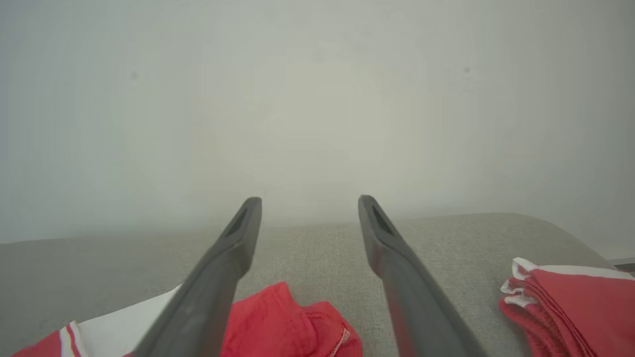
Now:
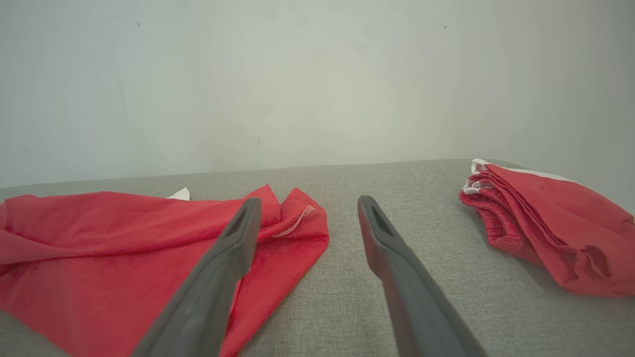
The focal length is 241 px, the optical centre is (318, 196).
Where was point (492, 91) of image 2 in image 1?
[520, 135]
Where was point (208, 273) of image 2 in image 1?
on the gripper
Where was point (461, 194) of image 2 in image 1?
[501, 302]
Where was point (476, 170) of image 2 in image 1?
[518, 273]
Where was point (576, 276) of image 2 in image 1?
out of view
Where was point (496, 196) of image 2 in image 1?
[546, 321]
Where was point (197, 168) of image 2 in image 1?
[206, 220]
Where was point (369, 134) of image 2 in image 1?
[385, 183]
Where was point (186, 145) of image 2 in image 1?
[194, 199]
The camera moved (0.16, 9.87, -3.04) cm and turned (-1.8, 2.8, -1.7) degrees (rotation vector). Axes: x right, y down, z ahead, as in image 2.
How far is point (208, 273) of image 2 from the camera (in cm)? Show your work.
In image 1: it moves with the camera, so can't triangulate
Depth ≈ 6.9 cm
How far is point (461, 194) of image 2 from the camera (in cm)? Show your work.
In image 1: (501, 302)
Lens distortion: small
Corrected for the turn = (501, 302) rotated by (1.8, -2.8, 1.7) degrees = (478, 295)
Parallax in y = 295 - 194 = 101 px
Pixels from centre = 295 - 196 = 99 px
Depth = (focal length × move down - pixels from centre × move ahead) / parallax = (241 × 9.87 - 99 × (-3.04)) / 101 = (2378.67 - (-300.96)) / 101 = 2679.63 / 101 = 26.5 cm
